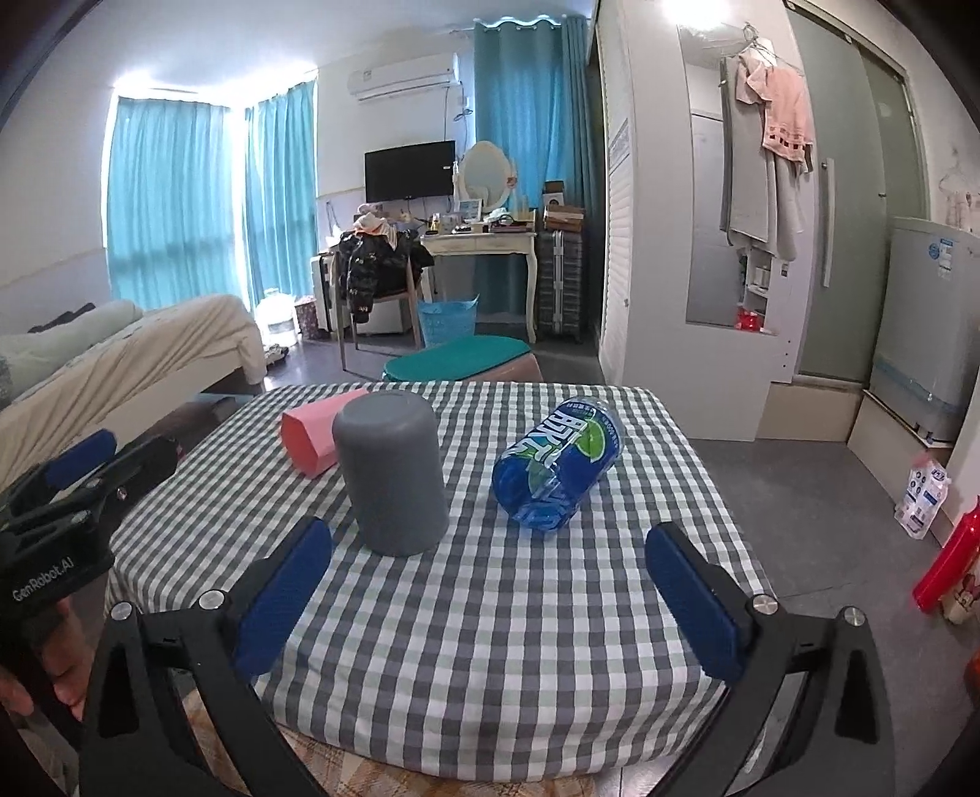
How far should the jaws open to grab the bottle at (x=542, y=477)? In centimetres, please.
Approx. 6 centimetres
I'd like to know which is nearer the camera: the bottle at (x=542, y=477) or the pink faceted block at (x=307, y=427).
The bottle
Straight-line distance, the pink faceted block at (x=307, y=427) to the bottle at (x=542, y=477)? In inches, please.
Approx. 8 inches
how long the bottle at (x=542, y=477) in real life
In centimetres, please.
Approx. 12 centimetres
